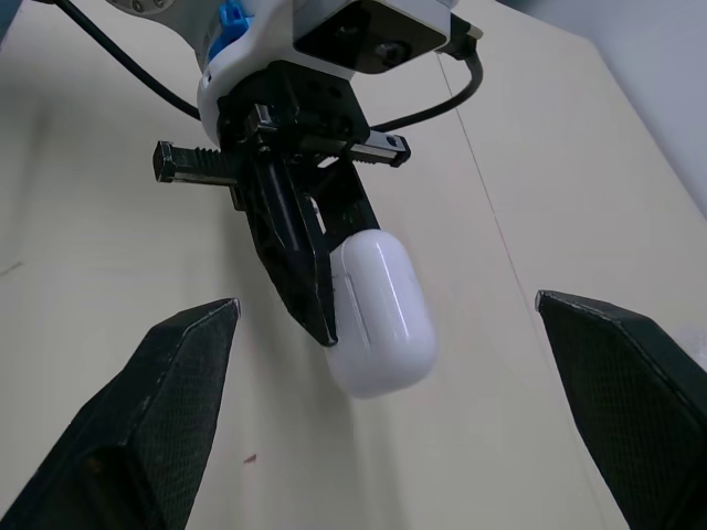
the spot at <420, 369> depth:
5 inches
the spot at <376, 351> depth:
5 inches
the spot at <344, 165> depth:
7 inches
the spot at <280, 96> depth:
6 inches
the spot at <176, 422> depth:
3 inches
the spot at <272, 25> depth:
6 inches
